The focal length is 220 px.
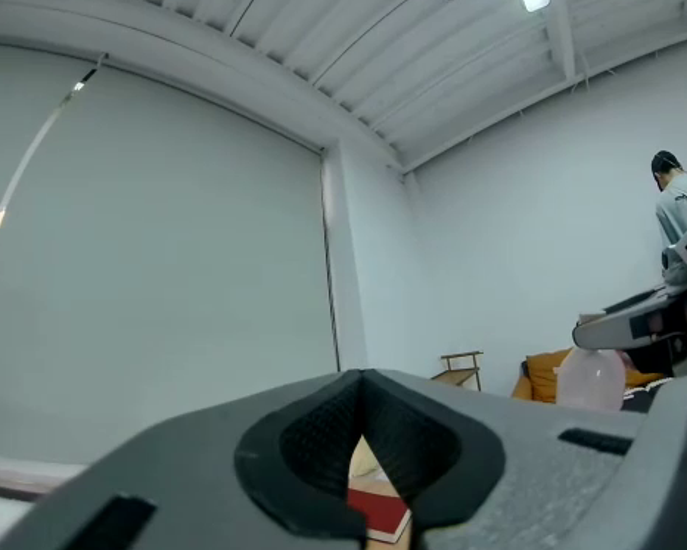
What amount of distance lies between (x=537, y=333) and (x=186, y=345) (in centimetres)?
226.1

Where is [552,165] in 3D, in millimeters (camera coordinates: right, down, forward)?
(1817, -933, 1349)

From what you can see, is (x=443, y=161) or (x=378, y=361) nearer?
(x=378, y=361)

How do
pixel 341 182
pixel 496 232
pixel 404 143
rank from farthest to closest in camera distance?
1. pixel 404 143
2. pixel 496 232
3. pixel 341 182

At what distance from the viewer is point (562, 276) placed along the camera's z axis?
1298mm

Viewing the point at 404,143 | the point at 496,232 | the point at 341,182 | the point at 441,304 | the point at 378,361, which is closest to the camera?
the point at 378,361

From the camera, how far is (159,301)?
2.544 ft

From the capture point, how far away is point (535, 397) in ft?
3.781

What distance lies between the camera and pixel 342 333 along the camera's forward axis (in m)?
1.378

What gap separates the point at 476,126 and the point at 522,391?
7.608ft

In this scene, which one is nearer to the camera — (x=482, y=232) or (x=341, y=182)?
(x=341, y=182)

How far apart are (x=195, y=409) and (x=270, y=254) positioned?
0.834 meters

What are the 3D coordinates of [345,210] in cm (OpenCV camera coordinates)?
(1.3, -44.7, 149.0)

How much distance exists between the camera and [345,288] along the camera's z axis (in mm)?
1403

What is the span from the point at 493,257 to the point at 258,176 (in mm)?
1959

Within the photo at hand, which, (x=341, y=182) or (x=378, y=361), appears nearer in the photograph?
(x=378, y=361)

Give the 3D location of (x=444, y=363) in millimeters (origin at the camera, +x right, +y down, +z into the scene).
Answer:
(892, 804, 1819)

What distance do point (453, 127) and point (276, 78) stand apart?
5.726ft

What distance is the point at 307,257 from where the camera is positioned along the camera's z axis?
4.605 ft

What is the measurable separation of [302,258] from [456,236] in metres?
1.492

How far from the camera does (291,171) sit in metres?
1.492

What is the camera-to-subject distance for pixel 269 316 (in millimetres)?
1116

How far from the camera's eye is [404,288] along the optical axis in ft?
5.602
